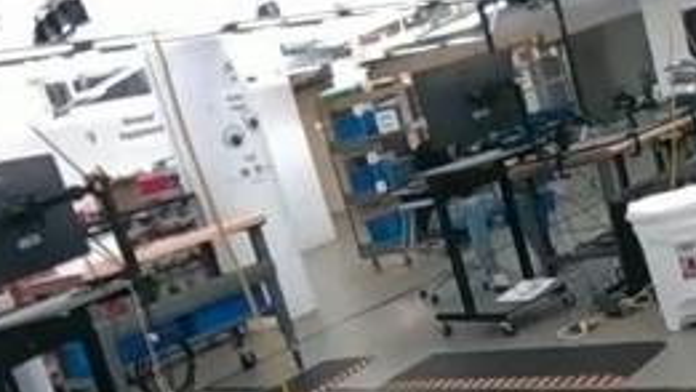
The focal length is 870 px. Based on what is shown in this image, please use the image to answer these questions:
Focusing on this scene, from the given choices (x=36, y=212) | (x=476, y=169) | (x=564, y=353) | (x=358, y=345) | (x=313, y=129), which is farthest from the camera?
(x=313, y=129)

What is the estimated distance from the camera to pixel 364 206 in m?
5.884

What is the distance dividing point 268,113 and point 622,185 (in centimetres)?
242.2

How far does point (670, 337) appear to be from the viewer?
12.264 feet

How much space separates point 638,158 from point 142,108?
307.1 centimetres

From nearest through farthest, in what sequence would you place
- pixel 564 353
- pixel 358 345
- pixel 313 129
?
pixel 564 353 → pixel 358 345 → pixel 313 129

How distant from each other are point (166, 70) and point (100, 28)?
0.504 metres

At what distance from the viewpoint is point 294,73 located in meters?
6.002

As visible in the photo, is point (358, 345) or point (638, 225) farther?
point (358, 345)

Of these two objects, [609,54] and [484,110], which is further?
[609,54]

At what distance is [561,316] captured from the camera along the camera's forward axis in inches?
181.08

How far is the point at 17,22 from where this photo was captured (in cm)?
551.3

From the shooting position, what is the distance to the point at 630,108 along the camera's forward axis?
516.7 cm

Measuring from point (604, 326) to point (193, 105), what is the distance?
9.517 feet

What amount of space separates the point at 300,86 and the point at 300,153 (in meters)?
0.446

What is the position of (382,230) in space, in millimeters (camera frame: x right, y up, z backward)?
(251, -244, -5981)

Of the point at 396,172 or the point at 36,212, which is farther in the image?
the point at 396,172

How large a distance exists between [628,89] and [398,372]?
2.306 m

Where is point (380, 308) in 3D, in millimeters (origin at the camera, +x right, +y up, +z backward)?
(230, -774, -5943)

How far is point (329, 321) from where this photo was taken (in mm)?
5890

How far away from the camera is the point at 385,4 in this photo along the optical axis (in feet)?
18.921

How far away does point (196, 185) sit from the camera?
217.64 inches

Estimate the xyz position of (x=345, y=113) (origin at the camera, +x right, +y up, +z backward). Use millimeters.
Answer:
(2, 533, -5878)
